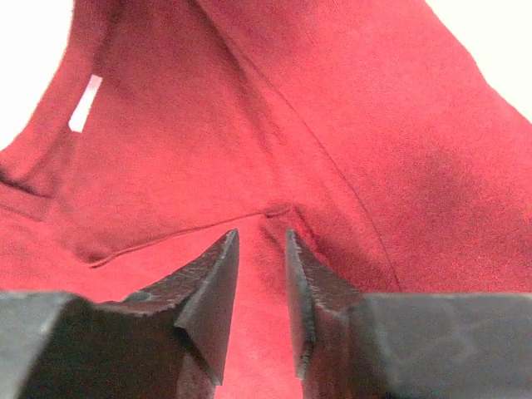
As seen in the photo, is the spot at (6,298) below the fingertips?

Yes.

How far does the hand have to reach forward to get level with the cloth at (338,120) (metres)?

0.042 metres more.

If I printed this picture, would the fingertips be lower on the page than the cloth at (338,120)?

Yes.

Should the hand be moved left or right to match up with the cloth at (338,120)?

Easy: right.

